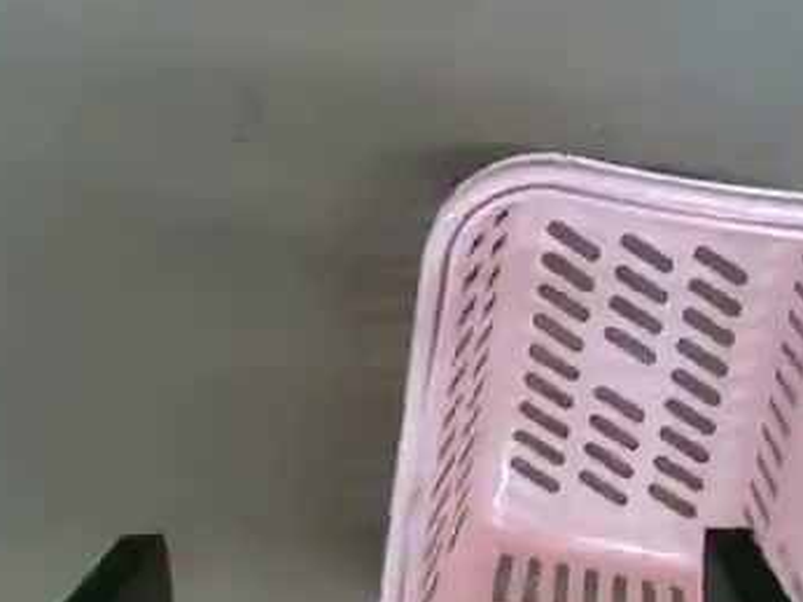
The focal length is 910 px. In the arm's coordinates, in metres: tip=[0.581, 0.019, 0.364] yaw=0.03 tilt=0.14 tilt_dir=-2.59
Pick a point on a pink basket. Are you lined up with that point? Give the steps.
Pink basket: pixel (657, 358)
Going straight down, the gripper lands at: (561, 200)
Error right in the image ≈ 0.054 m
Error up in the image ≈ -0.091 m
Image right, in the arm's axes = (cos(yaw), sin(yaw)) = (cos(0.03), sin(0.03)) = (1.000, 0.030)
Image up, in the arm's axes = (-sin(yaw), cos(yaw)) = (-0.030, 1.000)
Move = error right · image right + error up · image up = 0.054 · (1.000, 0.030) + (-0.091) · (-0.030, 1.000) = (0.057, -0.089) m
Goal = tip + move = (0.581, 0.019) + (0.057, -0.089) = (0.638, -0.070) m
Distance to move = √(0.057² + (-0.089)²) = 0.106 m
Lined up (within 0.02 m)? 0.106 ≥ 0.02, so no
